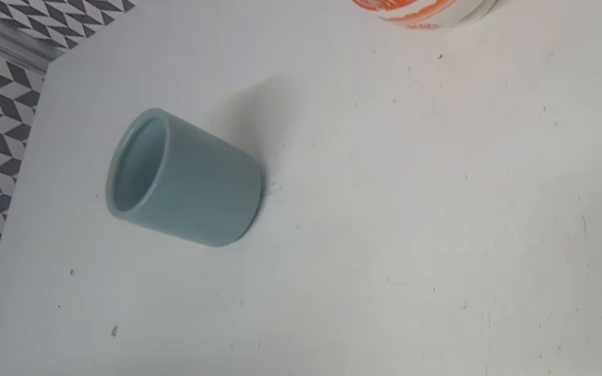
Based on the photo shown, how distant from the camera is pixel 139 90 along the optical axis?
0.604m

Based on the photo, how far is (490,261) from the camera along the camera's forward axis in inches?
9.32

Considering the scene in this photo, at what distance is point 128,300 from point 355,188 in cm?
25.0

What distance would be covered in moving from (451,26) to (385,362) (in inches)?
7.71

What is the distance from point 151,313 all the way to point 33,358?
7.67 inches

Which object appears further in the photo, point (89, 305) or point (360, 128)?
point (89, 305)

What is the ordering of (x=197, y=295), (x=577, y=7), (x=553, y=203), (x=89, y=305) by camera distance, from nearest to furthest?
(x=553, y=203)
(x=577, y=7)
(x=197, y=295)
(x=89, y=305)

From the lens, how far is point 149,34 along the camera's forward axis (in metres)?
0.625

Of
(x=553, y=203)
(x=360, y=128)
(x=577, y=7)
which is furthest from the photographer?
(x=360, y=128)

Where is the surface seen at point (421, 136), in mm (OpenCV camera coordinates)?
(73, -30, 299)

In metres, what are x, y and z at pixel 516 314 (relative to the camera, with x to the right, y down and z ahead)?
(0.102, 0.056, 0.217)

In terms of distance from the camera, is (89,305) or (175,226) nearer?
(175,226)

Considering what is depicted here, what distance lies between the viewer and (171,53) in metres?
0.577

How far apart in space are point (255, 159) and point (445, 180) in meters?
0.178

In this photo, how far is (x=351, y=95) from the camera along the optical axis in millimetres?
358

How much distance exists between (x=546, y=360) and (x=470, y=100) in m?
0.146

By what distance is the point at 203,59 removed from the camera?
0.525 metres

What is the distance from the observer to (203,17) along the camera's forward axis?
0.552 m

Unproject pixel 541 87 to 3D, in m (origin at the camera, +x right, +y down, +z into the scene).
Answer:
(0.127, -0.052, 0.248)

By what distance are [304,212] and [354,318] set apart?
8.8 centimetres

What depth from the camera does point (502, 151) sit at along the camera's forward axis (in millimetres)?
253

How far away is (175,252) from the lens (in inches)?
17.82

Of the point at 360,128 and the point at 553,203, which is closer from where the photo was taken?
the point at 553,203
